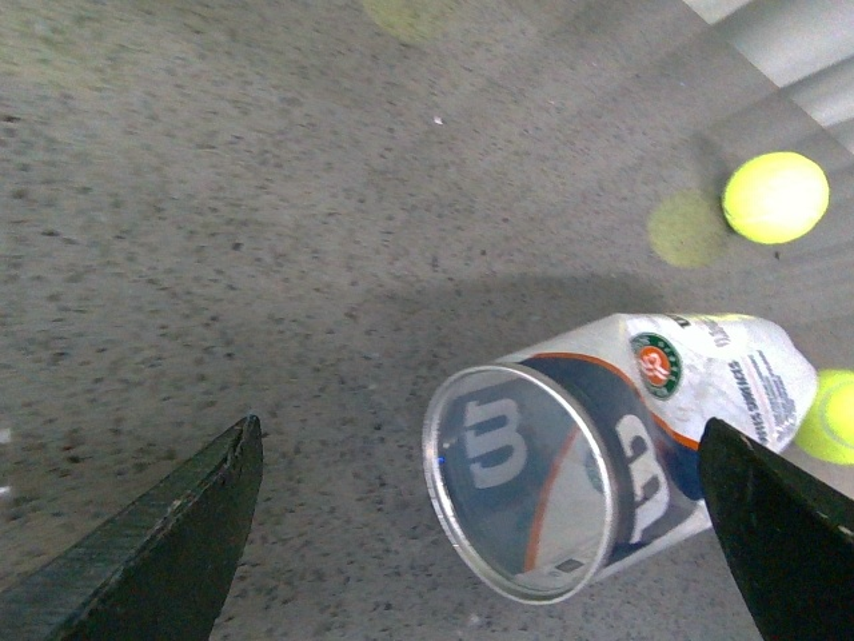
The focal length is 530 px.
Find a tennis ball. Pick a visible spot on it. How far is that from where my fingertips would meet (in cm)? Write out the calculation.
Where the fingertips would meet: pixel (473, 440), depth ≈ 10.2 cm
Tennis ball: pixel (778, 192), depth ≈ 38.0 cm
Forward = object depth - fingertip depth = 38.0 - 10.2 = 27.8 cm
Right of the fingertips ≈ 24.4 cm
Down from the fingertips ≈ -11.9 cm
Straight-line distance = √(forward² + right² + down²) = √(27.8² + 24.4² + (-11.9)²) = 38.9 cm
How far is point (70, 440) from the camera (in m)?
0.13
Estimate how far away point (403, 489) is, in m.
0.19
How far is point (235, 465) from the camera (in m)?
0.09
